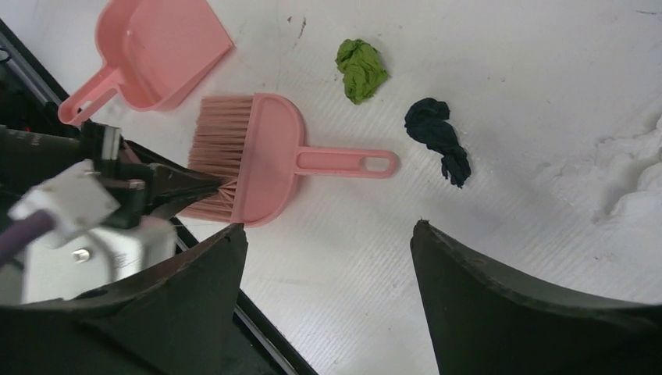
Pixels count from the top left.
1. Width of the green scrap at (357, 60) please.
2.9 cm
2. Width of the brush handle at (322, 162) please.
2.2 cm
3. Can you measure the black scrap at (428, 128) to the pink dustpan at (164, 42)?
30.1 cm
